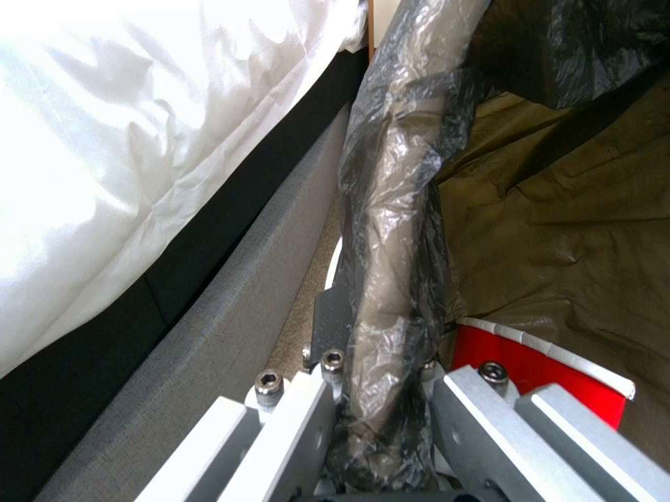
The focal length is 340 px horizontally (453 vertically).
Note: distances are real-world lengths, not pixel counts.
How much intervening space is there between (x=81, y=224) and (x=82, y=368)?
15.2 centimetres

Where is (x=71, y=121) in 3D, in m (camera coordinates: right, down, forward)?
(-0.200, -0.075, 0.256)

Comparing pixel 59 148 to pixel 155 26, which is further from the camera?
pixel 155 26

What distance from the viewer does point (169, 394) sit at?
0.421 meters

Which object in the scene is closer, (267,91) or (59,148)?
(59,148)

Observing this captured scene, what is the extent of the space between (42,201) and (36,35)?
9.1 cm

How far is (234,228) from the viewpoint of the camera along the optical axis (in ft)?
1.764

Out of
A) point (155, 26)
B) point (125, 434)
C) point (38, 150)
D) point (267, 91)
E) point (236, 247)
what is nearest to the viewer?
point (38, 150)

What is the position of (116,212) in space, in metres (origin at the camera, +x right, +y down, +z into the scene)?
(-0.186, -0.026, 0.289)

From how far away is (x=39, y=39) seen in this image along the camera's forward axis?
242 millimetres

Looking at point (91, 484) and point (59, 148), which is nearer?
point (59, 148)

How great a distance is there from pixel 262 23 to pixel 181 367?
341mm

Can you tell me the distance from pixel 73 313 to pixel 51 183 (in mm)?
80

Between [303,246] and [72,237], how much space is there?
1.693ft

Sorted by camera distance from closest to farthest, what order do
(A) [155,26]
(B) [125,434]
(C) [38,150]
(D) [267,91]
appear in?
(C) [38,150]
(A) [155,26]
(B) [125,434]
(D) [267,91]

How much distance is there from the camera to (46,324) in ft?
0.797

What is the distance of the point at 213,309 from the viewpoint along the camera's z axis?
0.484 m

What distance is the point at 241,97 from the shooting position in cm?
41.6

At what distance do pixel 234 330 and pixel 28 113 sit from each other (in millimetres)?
334

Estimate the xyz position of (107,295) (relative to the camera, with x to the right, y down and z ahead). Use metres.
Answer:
(-0.204, 0.029, 0.304)

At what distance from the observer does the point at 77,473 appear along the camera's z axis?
346 millimetres

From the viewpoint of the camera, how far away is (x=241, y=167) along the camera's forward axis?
53.2 centimetres

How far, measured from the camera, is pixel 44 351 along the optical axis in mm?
310
